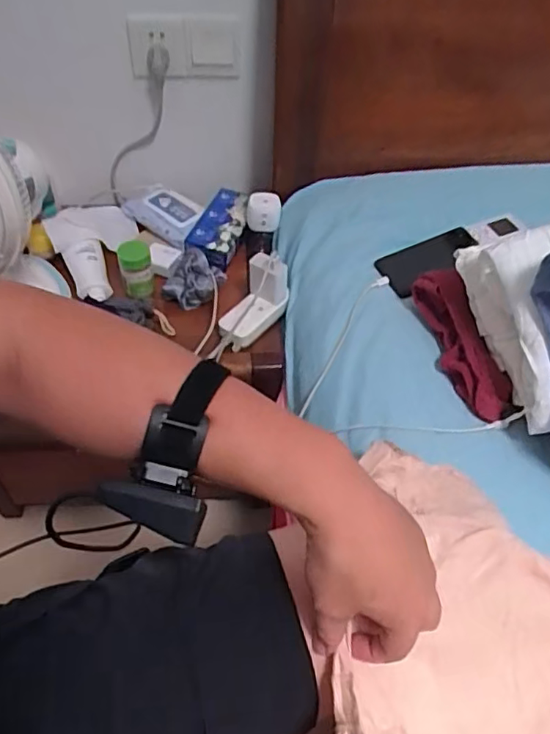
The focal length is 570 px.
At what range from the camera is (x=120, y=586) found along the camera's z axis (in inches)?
17.66

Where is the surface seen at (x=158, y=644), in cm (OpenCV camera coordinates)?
(-8.4, 20.0, 41.4)

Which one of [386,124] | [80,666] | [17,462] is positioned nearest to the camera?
[80,666]

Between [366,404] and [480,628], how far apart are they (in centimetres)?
29.5

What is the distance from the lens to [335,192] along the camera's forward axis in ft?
2.960

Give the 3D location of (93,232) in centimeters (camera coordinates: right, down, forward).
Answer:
(-30.4, -22.5, 96.2)

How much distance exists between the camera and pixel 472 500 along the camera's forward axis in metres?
0.543

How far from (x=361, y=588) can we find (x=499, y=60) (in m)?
0.828

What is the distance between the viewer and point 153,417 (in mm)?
347

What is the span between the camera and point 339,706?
399 mm

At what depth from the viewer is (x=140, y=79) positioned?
0.875 meters

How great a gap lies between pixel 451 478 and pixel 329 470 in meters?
0.252

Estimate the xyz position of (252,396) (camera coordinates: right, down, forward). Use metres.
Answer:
(-0.015, 0.019, 0.375)

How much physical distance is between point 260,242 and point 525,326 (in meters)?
0.486

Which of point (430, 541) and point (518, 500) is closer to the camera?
point (430, 541)

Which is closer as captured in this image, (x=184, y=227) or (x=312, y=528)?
(x=312, y=528)

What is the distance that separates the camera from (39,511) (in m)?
1.099

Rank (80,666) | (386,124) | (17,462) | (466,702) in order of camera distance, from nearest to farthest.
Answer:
(80,666) → (466,702) → (386,124) → (17,462)

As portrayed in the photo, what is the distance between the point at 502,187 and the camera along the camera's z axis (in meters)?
0.901

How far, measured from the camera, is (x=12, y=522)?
3.584ft

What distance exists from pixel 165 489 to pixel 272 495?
69 mm

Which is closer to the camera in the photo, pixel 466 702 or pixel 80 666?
pixel 80 666

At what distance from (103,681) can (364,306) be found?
0.556 m
